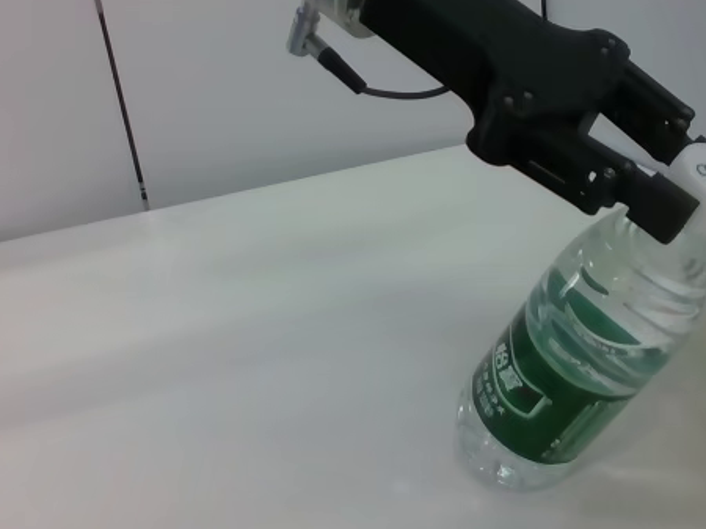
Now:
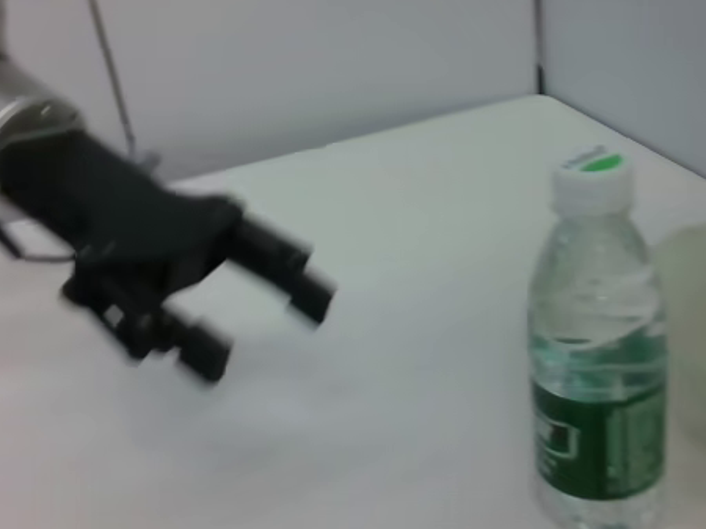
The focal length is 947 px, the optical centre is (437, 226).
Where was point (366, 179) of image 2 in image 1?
[375, 196]
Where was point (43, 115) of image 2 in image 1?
moved
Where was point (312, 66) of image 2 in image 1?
[325, 86]
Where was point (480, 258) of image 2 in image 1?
[491, 265]
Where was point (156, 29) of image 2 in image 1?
[170, 41]
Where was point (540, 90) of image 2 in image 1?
hidden
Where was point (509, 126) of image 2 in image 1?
hidden
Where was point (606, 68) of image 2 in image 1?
hidden
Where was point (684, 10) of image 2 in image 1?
[701, 24]
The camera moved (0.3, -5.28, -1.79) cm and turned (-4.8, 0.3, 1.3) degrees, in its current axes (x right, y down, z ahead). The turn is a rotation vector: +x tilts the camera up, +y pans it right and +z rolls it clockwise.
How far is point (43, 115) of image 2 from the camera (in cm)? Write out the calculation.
In image 1: it moved, so can't triangulate
Estimated depth ~ 46.2 cm
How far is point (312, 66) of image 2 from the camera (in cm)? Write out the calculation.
In image 1: (325, 86)
Lens distortion: small
Corrected for the turn = (325, 86) rotated by (4.8, -0.3, -1.3) degrees = (314, 6)
Disparity in y = 6 - 66 = -60 px
Pixels from centre = 6 - 226 = -220 px
Depth = (focal length * move down - pixels from centre * move ahead) / disparity = (947 * (-5.28) - (-220) * (-1.79)) / (-60) = (-5000.16 - 393.8) / (-60) = -5393.96 / (-60) = 89.9 cm
